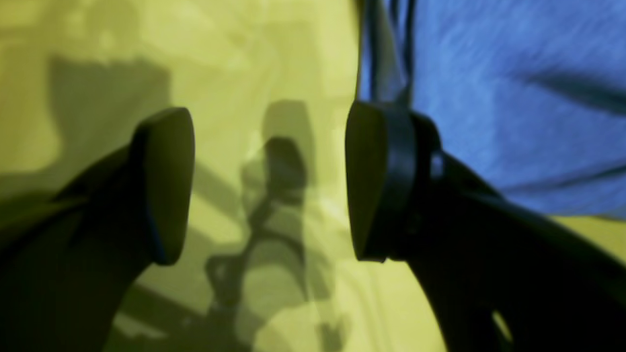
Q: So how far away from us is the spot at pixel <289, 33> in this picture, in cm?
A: 15.9
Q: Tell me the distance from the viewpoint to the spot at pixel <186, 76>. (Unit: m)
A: 0.143
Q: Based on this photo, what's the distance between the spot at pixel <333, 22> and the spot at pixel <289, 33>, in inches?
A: 0.9
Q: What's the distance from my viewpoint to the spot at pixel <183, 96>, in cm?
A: 14.3
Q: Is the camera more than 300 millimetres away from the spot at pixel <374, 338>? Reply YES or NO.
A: NO.
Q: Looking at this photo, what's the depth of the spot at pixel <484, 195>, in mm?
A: 75
